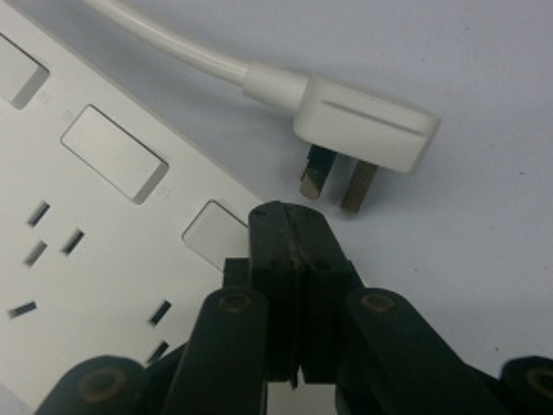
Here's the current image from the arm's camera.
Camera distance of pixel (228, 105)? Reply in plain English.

Maybe 13.8 centimetres.

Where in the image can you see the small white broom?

I don't see a small white broom.

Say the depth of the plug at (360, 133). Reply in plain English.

It's 10.6 centimetres away.

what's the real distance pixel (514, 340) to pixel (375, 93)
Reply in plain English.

That's roughly 9.3 centimetres.

